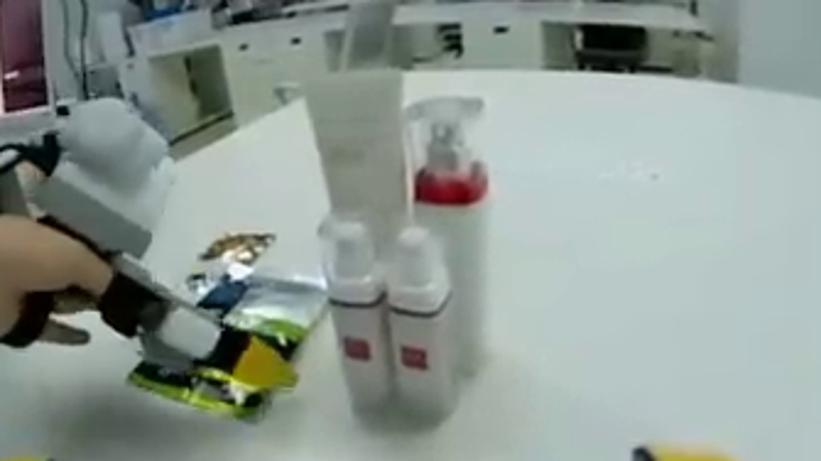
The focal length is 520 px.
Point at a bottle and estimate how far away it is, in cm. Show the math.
Position in the image: (417, 275)
Endpoints: (390, 327), (451, 322)
Apparent size = √((451 − 390)² + (327 − 322)²) = 61 px
Physical size ≈ 3.0 cm
Depth = focal length × physical size ÷ apparent size = 520 × 3.0 ÷ 61 = 25.6 cm
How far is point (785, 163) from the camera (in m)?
0.484
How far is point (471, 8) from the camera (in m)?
2.701
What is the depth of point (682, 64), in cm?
263.6
